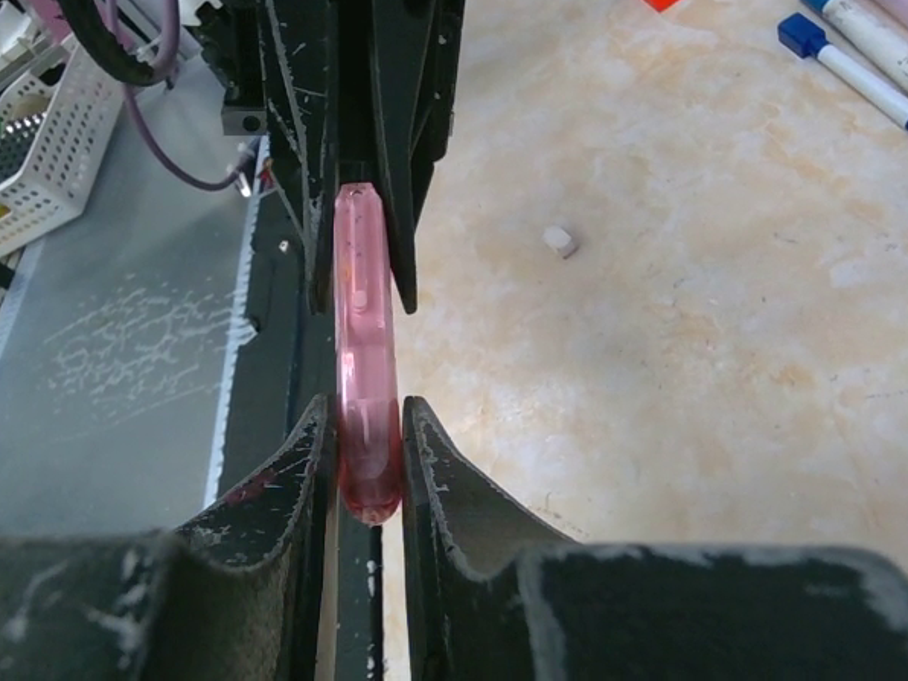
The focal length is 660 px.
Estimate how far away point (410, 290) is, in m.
0.175
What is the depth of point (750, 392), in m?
0.287
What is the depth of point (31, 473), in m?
0.550
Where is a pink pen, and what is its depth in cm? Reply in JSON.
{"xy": [360, 258], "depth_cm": 15.1}
